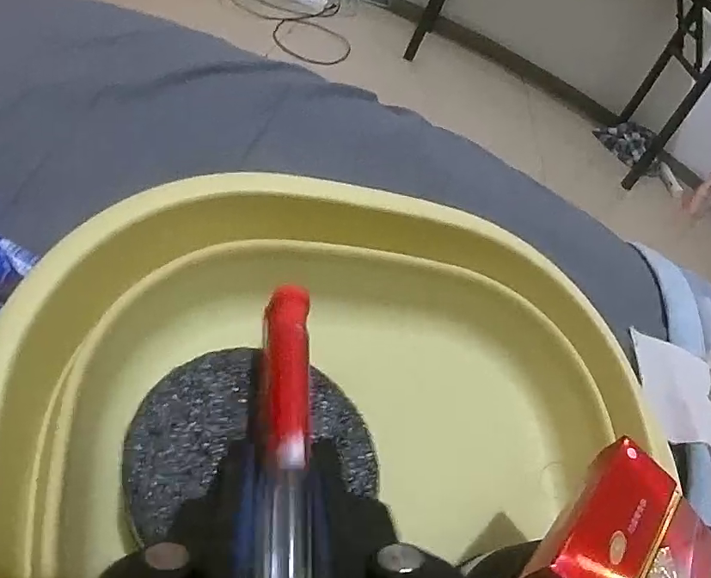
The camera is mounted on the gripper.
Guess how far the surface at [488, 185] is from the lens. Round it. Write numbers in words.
thirty-three centimetres
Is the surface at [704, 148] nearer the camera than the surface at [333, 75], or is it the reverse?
the surface at [333, 75]
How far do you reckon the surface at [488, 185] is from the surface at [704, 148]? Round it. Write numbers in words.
two hundred sixteen centimetres
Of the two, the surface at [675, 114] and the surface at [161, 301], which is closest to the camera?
the surface at [161, 301]
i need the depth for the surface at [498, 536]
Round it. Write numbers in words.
eighteen centimetres
